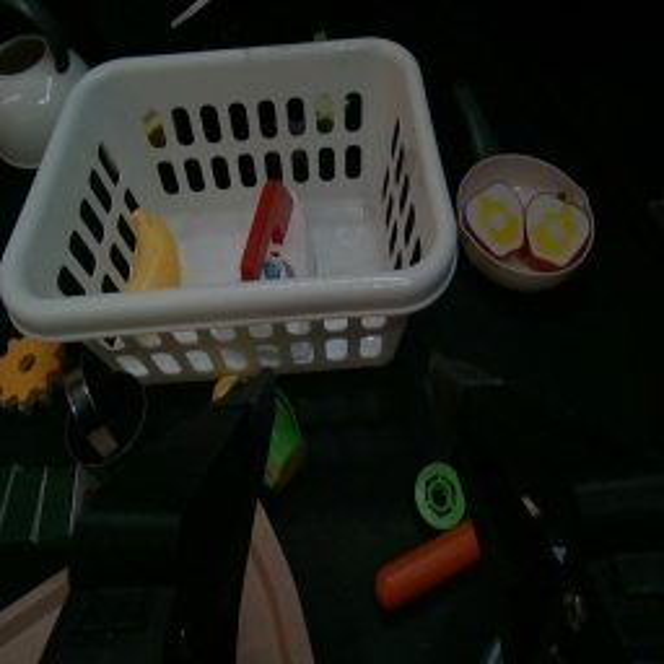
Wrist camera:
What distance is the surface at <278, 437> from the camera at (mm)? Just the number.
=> 273
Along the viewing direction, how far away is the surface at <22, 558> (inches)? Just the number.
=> 11.0
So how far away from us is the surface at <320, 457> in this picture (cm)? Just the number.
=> 30.9
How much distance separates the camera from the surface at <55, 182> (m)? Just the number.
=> 0.292
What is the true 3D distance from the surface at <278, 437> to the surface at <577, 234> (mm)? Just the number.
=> 293
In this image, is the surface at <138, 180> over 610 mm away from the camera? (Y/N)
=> N.
